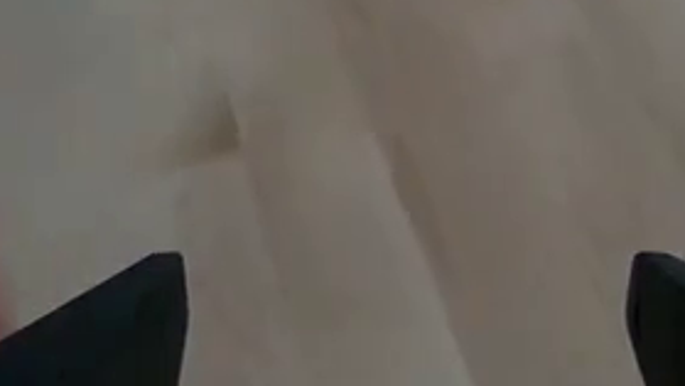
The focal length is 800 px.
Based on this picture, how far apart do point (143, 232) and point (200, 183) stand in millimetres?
24

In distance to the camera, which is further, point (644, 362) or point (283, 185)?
point (283, 185)

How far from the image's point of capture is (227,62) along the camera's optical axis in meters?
0.283

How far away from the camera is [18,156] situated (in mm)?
271

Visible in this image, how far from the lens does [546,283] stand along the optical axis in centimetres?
23.6

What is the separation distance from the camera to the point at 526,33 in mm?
281

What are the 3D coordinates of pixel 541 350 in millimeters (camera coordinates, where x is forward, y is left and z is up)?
(226, -56, -44)

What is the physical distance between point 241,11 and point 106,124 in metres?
0.065

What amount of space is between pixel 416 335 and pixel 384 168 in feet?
0.185

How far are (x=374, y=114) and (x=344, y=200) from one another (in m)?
0.034

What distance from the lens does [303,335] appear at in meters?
0.233

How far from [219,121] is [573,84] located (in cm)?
12.1

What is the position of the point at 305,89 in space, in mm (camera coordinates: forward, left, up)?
(276, 13, 36)

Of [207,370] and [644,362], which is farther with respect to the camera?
[207,370]

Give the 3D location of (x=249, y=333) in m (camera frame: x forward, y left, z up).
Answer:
(0.234, 0.027, -0.040)

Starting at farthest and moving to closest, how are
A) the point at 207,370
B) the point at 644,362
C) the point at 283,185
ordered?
the point at 283,185
the point at 207,370
the point at 644,362

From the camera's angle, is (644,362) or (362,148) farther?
(362,148)

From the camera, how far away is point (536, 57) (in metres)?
0.276

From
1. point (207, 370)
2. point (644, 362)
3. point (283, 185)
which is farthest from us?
point (283, 185)

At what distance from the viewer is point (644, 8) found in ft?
0.930

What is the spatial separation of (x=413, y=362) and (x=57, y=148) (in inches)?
5.49

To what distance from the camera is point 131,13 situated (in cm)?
29.9

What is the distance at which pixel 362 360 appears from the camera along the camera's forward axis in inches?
9.00
